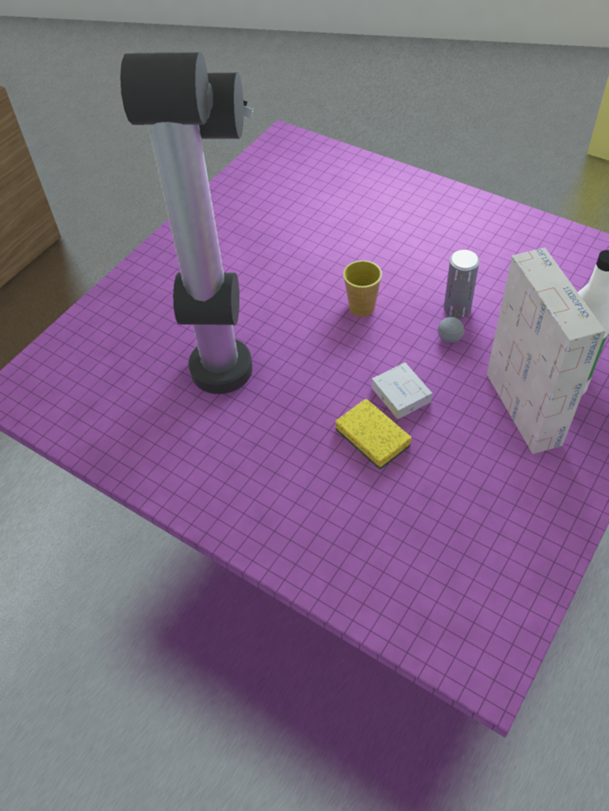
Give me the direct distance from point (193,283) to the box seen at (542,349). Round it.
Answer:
0.6 m
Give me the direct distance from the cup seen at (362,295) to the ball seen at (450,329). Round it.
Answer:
0.2 m
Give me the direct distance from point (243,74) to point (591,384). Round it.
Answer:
2.4 m
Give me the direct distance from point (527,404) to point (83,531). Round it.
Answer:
1.2 m
